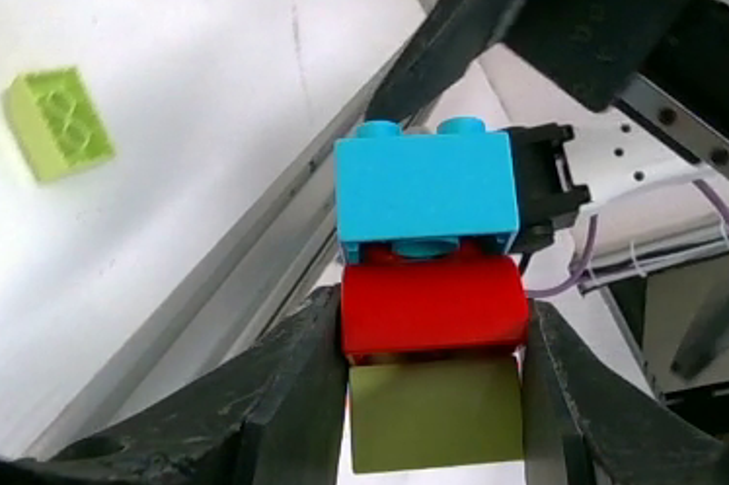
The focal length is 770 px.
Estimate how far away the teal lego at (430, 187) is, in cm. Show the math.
Real size ≈ 3.1 cm
Opposite edges: (338, 193), (513, 183)
Size in the image = √((513 − 338)² + (193 − 183)²) = 175 px
Distance = focal length × real size ÷ size in the image = 770 × 3.1 ÷ 175 = 13.6 cm
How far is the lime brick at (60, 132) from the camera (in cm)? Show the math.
Real size ≈ 4.9 cm
Opposite edges: (32, 72), (78, 171)
Size in the image = √((78 − 32)² + (171 − 72)²) = 109 px
Distance = focal length × real size ÷ size in the image = 770 × 4.9 ÷ 109 = 34.6 cm
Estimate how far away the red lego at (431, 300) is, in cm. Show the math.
Real size ≈ 3.2 cm
Opposite edges: (342, 308), (523, 292)
Size in the image = √((523 − 342)² + (308 − 292)²) = 182 px
Distance = focal length × real size ÷ size in the image = 770 × 3.2 ÷ 182 = 13.5 cm
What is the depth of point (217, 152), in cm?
46.8
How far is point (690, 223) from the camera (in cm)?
88.1
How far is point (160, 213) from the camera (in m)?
0.42
